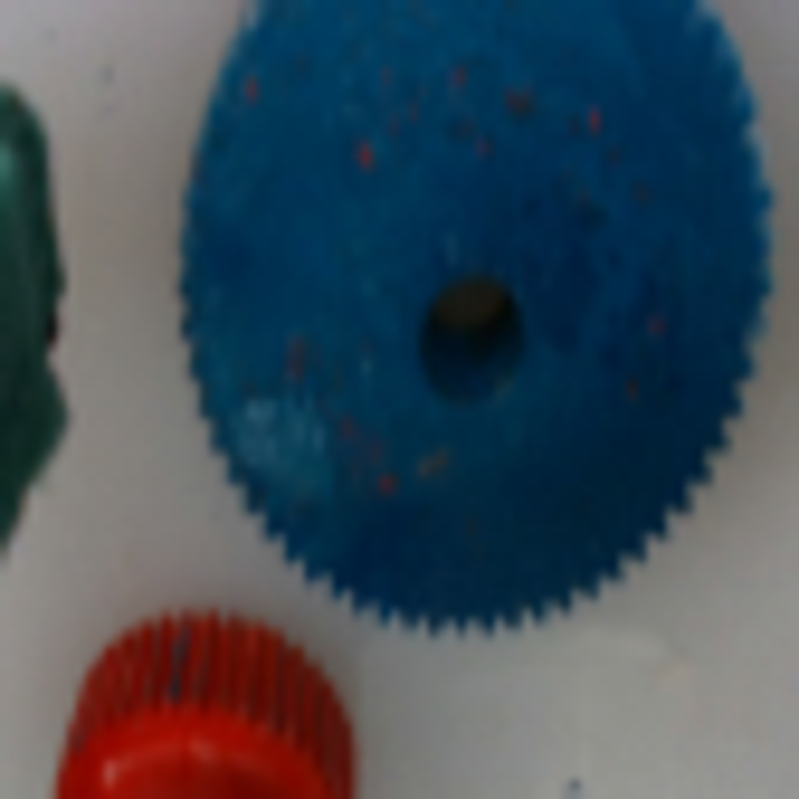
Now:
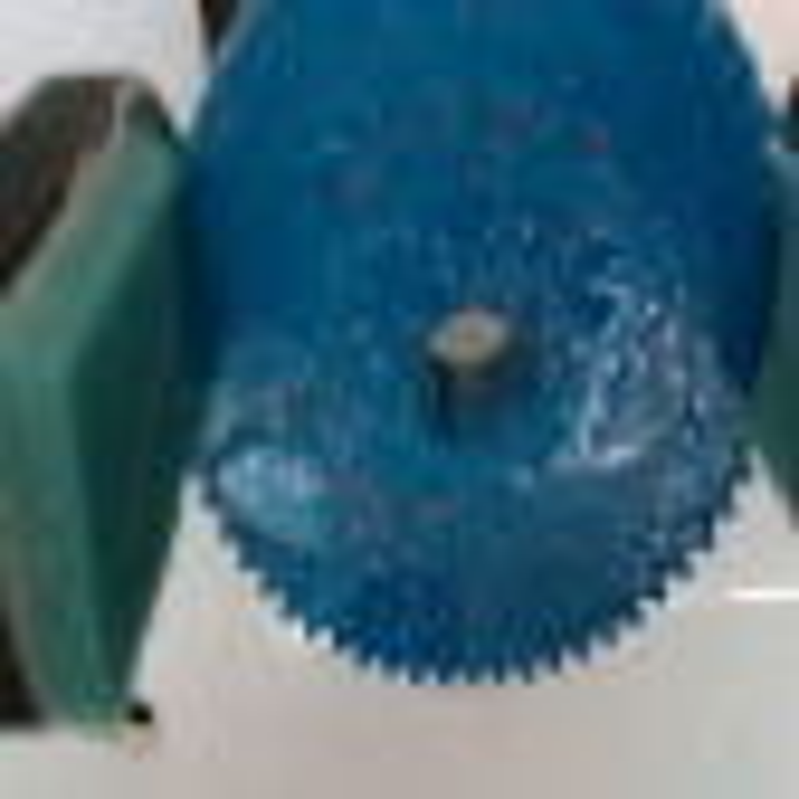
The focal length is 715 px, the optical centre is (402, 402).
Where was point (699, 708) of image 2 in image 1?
out of view
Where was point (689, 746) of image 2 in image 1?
out of view
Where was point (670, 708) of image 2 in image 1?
out of view
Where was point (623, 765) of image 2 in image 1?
out of view
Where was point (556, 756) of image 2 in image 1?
out of view
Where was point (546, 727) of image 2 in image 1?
out of view
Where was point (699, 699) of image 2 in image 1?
out of view
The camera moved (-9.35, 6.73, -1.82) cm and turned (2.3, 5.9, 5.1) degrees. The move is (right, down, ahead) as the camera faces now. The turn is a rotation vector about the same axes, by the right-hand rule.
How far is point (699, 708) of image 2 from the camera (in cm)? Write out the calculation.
Match in image 1: out of view, so can't triangulate
Depth ~ 39.2 cm
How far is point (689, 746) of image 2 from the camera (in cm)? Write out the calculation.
Match in image 1: out of view, so can't triangulate
Depth ~ 40.0 cm
